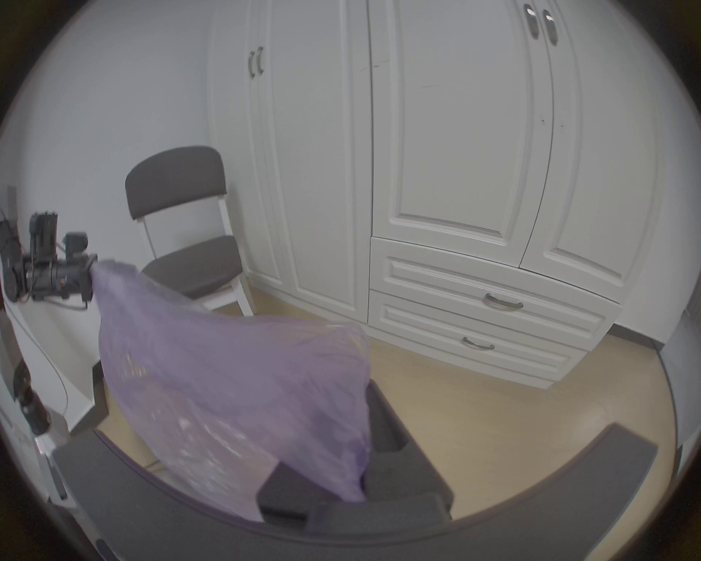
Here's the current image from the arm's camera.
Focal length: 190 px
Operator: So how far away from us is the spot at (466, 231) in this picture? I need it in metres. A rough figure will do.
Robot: Roughly 0.40 metres
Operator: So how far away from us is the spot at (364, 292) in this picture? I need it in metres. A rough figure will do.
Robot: Roughly 0.66 metres
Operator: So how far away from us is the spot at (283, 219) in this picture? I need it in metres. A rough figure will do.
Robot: Roughly 0.66 metres
